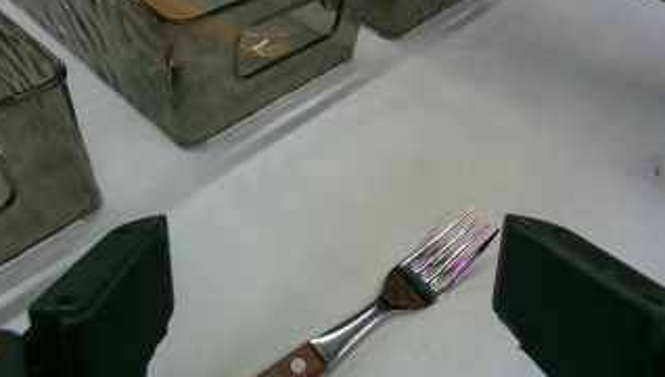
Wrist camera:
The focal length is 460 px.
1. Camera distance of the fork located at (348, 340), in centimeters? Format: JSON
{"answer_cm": 19.0}
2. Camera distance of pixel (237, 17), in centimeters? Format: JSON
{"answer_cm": 21.2}
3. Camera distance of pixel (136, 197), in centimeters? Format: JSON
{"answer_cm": 22.1}
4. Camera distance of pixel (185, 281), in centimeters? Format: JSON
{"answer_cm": 19.7}
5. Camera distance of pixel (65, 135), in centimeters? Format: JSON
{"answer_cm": 17.3}
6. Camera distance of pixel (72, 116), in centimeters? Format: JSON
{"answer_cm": 17.2}
